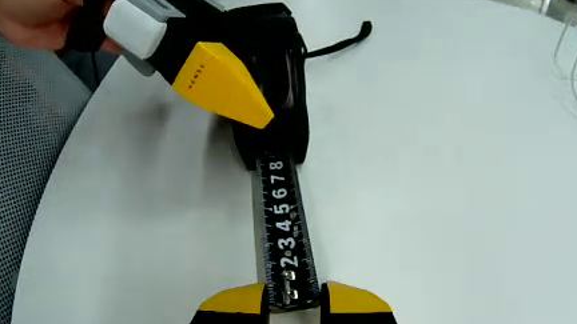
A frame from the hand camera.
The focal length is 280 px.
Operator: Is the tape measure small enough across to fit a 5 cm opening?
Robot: Yep
